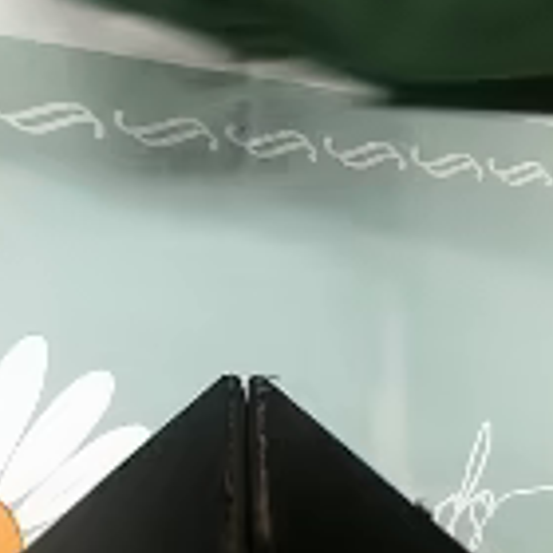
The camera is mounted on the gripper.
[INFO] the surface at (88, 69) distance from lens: 25 centimeters
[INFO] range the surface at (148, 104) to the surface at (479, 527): 19 centimeters
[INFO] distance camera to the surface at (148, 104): 26 centimeters
